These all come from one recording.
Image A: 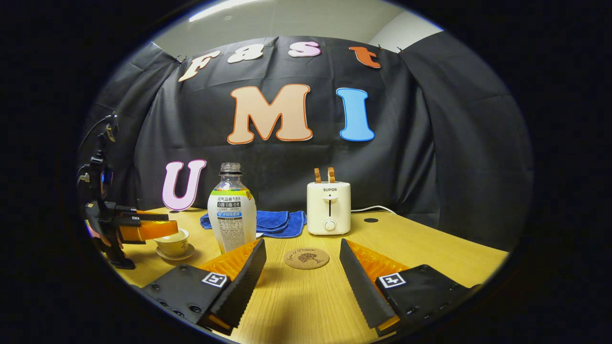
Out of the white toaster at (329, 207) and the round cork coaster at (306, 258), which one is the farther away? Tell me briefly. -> The white toaster is deeper.
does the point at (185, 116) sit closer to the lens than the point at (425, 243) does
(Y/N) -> N
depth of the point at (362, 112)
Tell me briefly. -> The camera is 0.620m from the point at (362, 112).
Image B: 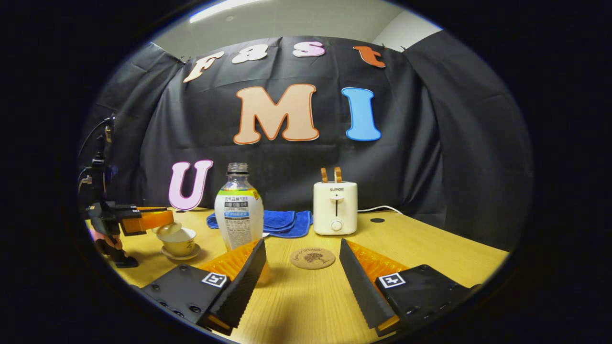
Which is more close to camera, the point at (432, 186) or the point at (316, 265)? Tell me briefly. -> Should be the point at (316, 265).
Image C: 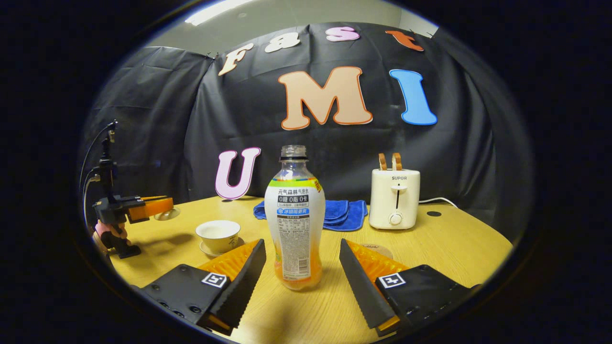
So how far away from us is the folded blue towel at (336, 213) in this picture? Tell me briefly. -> 0.451m from the camera.
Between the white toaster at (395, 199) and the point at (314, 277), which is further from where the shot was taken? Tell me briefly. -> Farther: the white toaster at (395, 199)
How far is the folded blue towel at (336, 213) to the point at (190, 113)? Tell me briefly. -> Best guess: 1.155m.
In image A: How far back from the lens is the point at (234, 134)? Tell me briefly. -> 0.585m or so.
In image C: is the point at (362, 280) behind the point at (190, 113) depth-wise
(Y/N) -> N
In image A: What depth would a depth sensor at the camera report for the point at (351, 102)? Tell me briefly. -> Approximately 0.615m.
